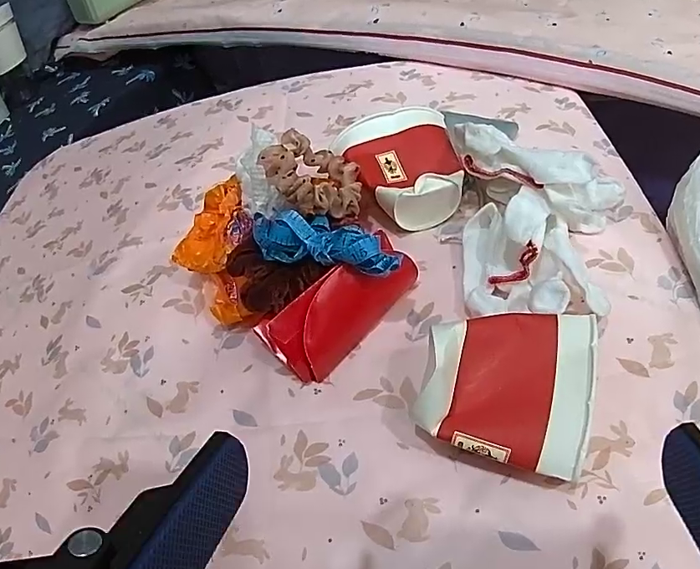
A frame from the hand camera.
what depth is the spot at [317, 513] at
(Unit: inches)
Roughly 9.5 inches
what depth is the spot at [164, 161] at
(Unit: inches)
Roughly 19.0 inches
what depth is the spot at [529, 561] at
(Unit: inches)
Roughly 8.0 inches
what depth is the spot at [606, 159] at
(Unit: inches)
Roughly 14.4 inches
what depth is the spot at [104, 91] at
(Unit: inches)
Roughly 29.2 inches
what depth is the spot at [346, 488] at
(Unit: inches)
Roughly 9.7 inches
